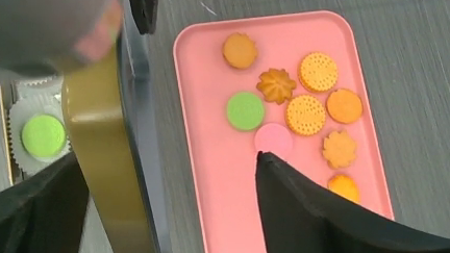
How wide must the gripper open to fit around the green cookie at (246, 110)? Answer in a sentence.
It's about 4.4 cm across.
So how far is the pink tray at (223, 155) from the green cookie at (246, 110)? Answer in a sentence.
The distance is about 5.7 cm.
